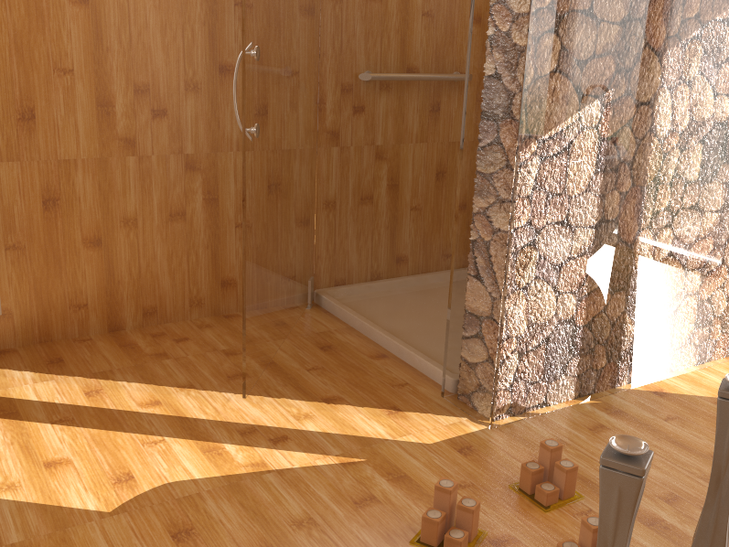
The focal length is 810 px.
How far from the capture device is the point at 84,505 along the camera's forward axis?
6.55 ft

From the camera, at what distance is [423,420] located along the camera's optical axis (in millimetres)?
2484

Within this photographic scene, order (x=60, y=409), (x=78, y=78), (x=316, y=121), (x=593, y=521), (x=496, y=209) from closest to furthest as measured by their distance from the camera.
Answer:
1. (x=593, y=521)
2. (x=496, y=209)
3. (x=60, y=409)
4. (x=78, y=78)
5. (x=316, y=121)

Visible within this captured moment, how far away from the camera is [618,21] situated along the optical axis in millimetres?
2255

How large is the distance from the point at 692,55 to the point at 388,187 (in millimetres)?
1429

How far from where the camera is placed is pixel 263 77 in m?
2.41

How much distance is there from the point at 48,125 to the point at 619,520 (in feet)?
7.25

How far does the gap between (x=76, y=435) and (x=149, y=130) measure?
1.14 metres

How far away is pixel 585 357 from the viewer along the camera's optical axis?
2.59m

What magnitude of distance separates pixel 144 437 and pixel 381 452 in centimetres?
68

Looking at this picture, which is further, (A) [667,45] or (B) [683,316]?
(B) [683,316]

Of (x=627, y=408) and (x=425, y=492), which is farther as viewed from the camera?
(x=627, y=408)

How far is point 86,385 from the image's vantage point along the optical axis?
262 centimetres

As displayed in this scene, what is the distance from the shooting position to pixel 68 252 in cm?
289

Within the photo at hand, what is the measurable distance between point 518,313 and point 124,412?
1213 millimetres

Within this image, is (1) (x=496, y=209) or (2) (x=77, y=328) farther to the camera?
(2) (x=77, y=328)

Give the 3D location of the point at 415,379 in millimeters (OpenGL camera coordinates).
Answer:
(175, -360, -2766)

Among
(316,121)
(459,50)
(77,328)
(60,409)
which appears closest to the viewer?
(60,409)

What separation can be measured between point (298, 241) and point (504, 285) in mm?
1013

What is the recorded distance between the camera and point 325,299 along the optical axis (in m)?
3.38

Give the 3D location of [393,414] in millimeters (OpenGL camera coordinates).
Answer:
(91, -437, -2512)

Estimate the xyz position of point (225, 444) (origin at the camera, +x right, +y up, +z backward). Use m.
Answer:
(-0.39, -0.48, -2.30)

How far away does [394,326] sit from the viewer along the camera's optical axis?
3.19 meters
